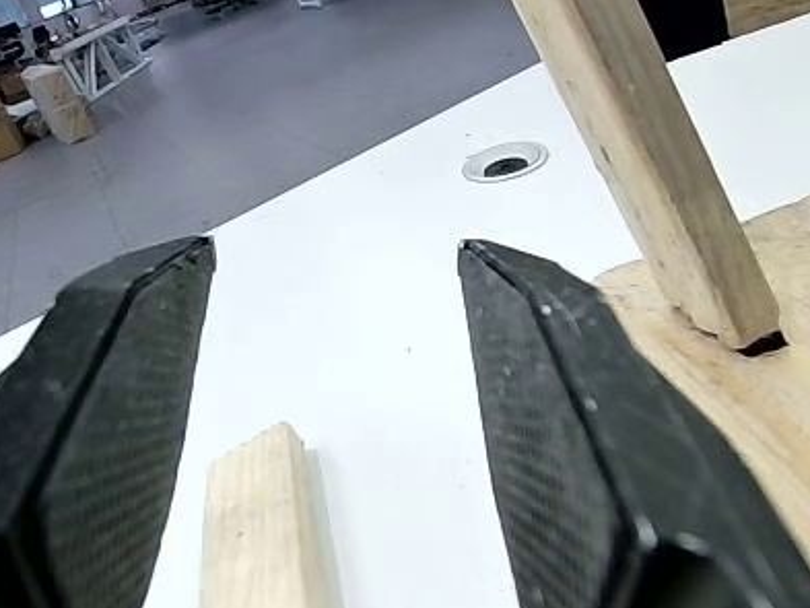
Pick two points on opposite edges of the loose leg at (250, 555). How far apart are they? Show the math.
Physical size: about 4.5 cm
Edge pixels: (203, 555), (334, 555)
Size in pixels = 334 - 203 = 131 px
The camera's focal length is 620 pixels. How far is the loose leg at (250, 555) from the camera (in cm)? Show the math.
Distance from the camera = focal length * physical size / size in pixels = 620 * 4.5 / 131 = 21.3 cm
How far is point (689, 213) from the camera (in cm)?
18.3
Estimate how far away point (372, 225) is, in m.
0.416
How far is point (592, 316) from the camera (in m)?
0.070
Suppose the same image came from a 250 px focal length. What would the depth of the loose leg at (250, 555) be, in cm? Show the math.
Distance from the camera = focal length * physical size / size in pixels = 250 * 4.5 / 131 = 8.6 cm
